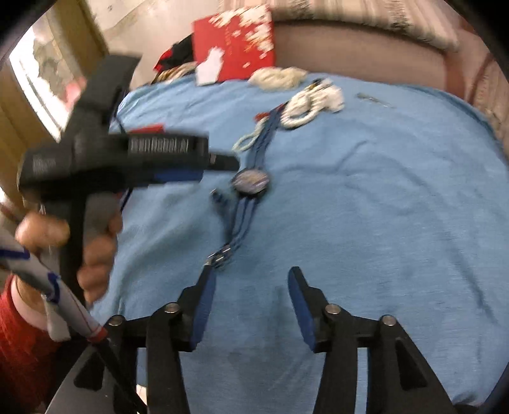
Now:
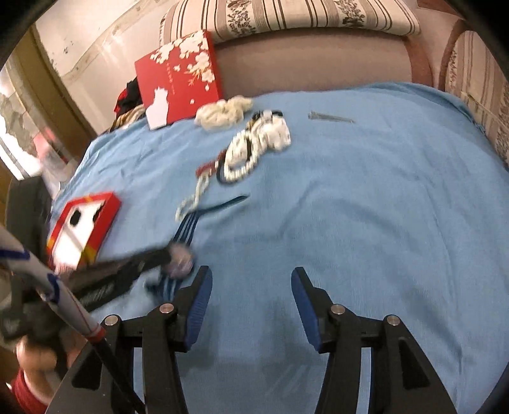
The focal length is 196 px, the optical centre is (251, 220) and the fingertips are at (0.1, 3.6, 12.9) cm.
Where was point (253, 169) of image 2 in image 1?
[310, 121]
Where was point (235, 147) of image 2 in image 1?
[298, 101]
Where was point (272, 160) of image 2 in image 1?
[327, 118]
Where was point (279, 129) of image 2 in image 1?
[337, 95]
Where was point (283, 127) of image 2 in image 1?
[340, 94]
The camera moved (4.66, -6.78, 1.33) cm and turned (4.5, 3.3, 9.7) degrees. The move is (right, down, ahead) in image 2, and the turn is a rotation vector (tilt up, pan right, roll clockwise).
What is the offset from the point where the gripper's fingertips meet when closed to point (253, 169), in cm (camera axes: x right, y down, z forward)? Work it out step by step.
In image 1: (310, 121)
Lens distortion: too large to triangulate
Estimated depth ≈ 25.5 cm
Right of the camera = (x - centre x) × depth / focal length = (253 - 251) × 25.5 / 196 = 0.3 cm
Down from the camera = (y - centre y) × depth / focal length = (169 - 220) × 25.5 / 196 = -6.6 cm
From the fingertips = (right, down, depth) - fingertips = (0.3, -6.6, 25.5) - (0.1, 3.6, 12.9) = (0.2, -10.2, 12.6) cm
Between the fingers? no
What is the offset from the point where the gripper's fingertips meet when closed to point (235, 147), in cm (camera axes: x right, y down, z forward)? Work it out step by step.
In image 1: (298, 101)
Lens distortion: too large to triangulate
Estimated depth ≈ 24.9 cm
Right of the camera ≈ -2.0 cm
Down from the camera ≈ -9.7 cm
From the fingertips = (right, down, depth) - fingertips = (-2.0, -9.7, 24.9) - (0.1, 3.6, 12.9) = (-2.1, -13.3, 12.0) cm
Between the fingers? no
